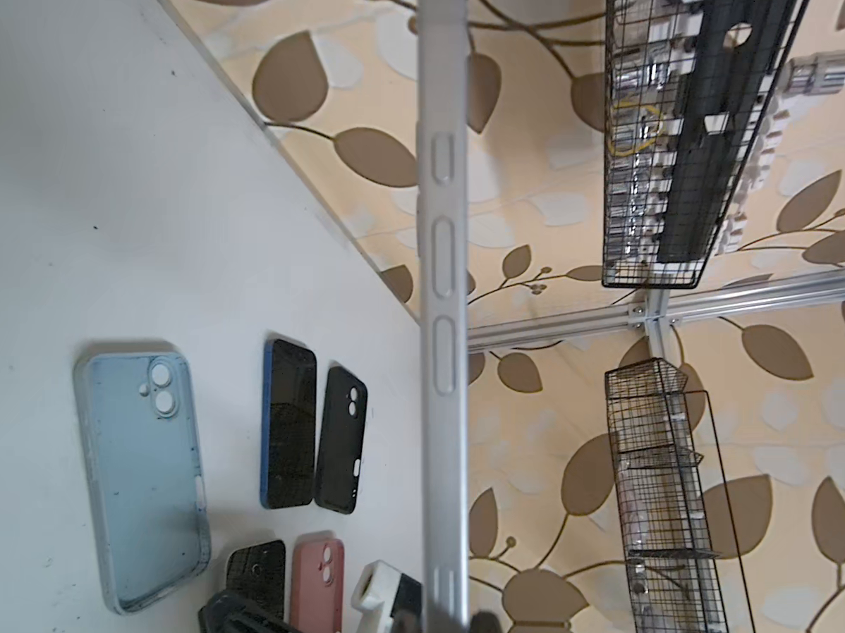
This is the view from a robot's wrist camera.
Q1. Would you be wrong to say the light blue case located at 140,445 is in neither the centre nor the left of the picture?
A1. yes

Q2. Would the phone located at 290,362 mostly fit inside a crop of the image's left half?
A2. yes

